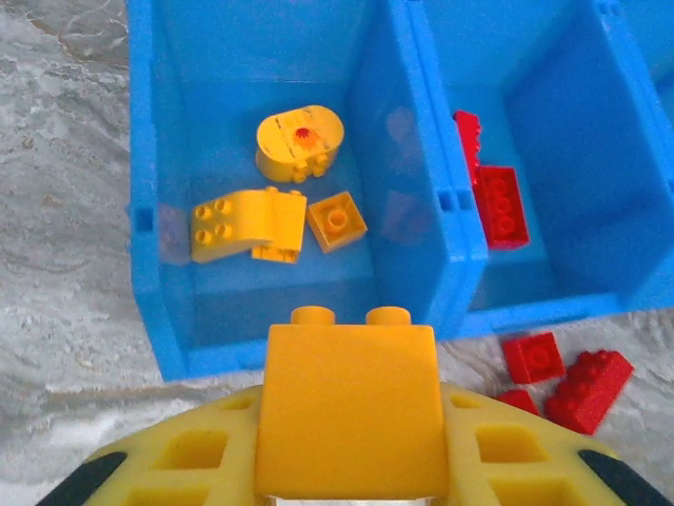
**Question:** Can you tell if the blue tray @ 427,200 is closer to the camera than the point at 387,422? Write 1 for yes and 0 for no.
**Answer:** 0

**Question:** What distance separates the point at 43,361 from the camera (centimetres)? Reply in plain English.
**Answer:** The camera is separated from the point at 43,361 by 24.9 centimetres.

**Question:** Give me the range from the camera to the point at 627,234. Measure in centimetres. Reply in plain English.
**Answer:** Measured from the camera, the point at 627,234 is 27.3 centimetres away.

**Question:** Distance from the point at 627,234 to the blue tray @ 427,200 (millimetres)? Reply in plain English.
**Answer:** Measured point to point, the blue tray @ 427,200 and the point at 627,234 are 157 millimetres apart.

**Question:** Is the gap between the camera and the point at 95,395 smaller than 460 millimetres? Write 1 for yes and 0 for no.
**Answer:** 1

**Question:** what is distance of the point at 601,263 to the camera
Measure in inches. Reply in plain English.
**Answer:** The estimated depth of the point at 601,263 from the camera is 11.6 inches.

